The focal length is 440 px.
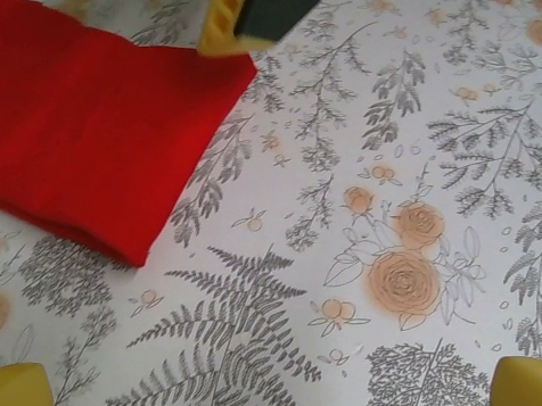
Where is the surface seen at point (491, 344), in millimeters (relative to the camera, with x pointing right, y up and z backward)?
(114, -73, -227)

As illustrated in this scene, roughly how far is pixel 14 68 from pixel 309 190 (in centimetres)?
22.8

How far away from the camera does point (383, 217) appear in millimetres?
267

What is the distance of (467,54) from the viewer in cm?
34.7

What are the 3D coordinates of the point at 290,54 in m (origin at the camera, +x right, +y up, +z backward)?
(0.015, 0.115, -0.346)

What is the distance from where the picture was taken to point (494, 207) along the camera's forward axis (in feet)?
0.891

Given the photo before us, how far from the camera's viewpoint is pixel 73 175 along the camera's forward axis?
264 mm

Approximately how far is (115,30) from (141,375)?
0.277 meters

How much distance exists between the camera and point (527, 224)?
0.870ft

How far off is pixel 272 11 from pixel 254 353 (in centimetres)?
16.9

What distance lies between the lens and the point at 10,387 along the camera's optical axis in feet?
0.260

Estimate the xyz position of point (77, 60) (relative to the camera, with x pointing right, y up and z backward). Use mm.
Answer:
(-138, 102, -316)

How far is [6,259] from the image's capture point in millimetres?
251

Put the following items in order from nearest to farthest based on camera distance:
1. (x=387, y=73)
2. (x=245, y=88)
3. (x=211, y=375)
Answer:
(x=211, y=375)
(x=245, y=88)
(x=387, y=73)

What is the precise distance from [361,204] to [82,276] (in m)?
0.169

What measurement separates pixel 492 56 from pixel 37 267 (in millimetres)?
352

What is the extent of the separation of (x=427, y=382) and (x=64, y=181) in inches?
9.01

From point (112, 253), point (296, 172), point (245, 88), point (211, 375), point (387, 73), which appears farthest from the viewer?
point (387, 73)

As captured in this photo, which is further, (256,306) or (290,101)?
(290,101)

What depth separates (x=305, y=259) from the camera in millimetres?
252

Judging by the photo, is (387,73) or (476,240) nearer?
(476,240)

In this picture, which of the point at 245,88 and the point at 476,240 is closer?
the point at 476,240

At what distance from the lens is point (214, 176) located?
0.283m
